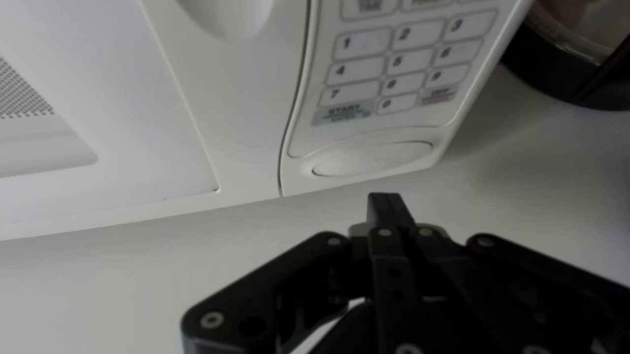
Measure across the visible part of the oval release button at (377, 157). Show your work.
True size: about 6.3 cm
Edge pixels: (313, 171), (431, 147)
Size in the image = sqrt((431 - 313)^2 + (171 - 147)^2) = 120 px
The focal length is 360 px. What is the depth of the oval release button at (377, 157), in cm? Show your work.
Distance = focal length * true size / size in the image = 360 * 6.3 / 120 = 18.9 cm
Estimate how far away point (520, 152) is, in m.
0.25
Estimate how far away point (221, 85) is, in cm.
12.1
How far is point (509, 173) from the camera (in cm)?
24.1
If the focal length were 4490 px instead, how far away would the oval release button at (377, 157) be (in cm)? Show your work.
Distance = focal length * true size / size in the image = 4490 * 6.3 / 120 = 235.7 cm
